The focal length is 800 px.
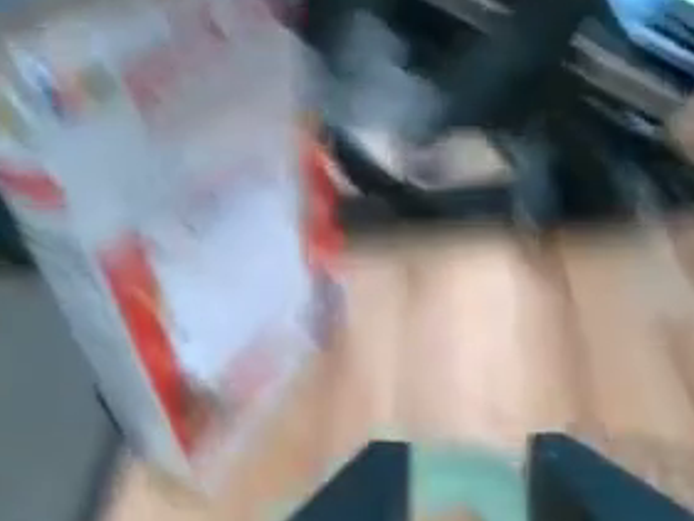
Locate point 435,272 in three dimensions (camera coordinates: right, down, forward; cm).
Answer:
(7.8, 1.2, 69.0)

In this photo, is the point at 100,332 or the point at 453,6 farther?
the point at 100,332

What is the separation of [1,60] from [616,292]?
0.47 meters

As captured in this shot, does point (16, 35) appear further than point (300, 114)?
No

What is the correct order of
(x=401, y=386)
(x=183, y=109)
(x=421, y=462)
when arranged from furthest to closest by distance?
1. (x=401, y=386)
2. (x=421, y=462)
3. (x=183, y=109)

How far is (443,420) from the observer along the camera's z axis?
0.56 metres

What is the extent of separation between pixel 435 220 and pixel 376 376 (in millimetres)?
190

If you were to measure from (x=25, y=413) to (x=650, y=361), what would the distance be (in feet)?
5.23

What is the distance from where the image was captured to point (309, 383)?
60.8 centimetres

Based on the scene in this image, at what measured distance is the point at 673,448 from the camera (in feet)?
1.65

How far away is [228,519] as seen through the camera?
0.52m

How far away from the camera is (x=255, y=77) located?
46.8 centimetres

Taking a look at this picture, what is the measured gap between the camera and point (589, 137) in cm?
68.0

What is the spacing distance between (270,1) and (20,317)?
1.86 metres

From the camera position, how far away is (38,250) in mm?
418

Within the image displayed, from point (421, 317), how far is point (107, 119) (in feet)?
1.09

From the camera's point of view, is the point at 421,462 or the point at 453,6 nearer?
the point at 453,6

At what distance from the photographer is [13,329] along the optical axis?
208.3 centimetres

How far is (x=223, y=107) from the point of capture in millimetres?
452

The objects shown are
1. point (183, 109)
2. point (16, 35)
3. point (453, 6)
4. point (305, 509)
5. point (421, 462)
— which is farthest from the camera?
point (421, 462)

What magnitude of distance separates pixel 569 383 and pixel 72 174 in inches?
14.34

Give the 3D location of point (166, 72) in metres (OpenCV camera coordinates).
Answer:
(-0.087, -0.090, 0.404)

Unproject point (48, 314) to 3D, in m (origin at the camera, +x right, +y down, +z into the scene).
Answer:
(-0.763, 0.144, 2.108)
